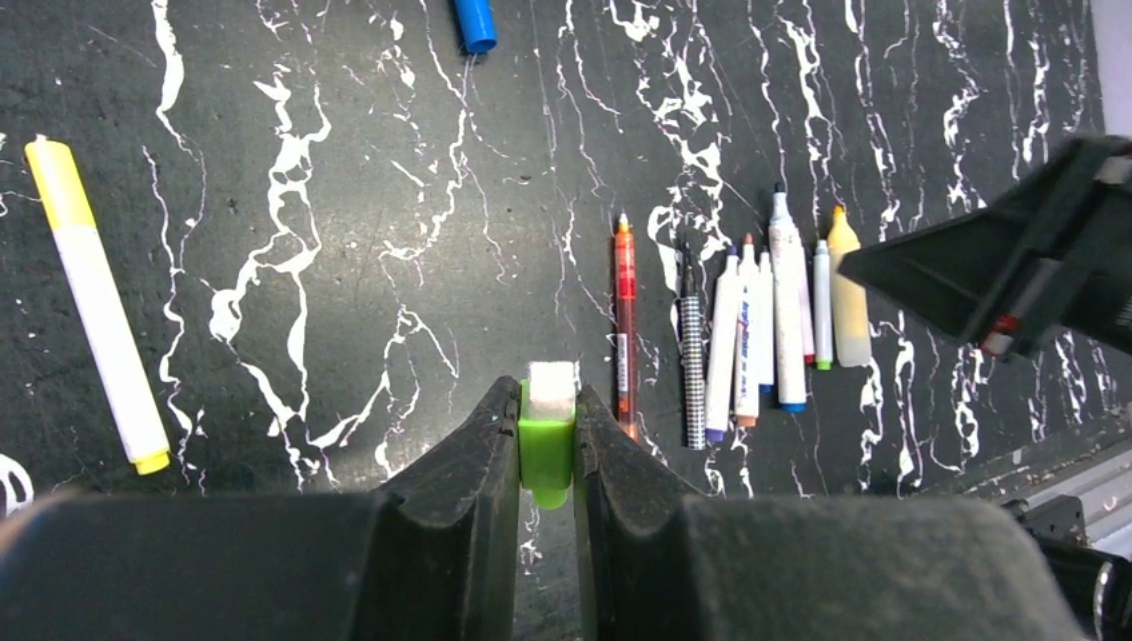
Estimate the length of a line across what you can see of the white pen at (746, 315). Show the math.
Real span: about 11.2 cm
Edges: (745, 426), (747, 234)
Span in pixels = sqrt((747 - 745)^2 + (426 - 234)^2) = 192 px
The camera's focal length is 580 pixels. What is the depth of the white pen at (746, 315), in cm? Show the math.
Depth = focal length * real span / span in pixels = 580 * 11.2 / 192 = 33.8 cm
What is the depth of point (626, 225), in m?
0.30
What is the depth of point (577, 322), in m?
0.30
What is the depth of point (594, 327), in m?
0.30
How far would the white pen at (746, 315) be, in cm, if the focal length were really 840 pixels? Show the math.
Depth = focal length * real span / span in pixels = 840 * 11.2 / 192 = 49.0 cm
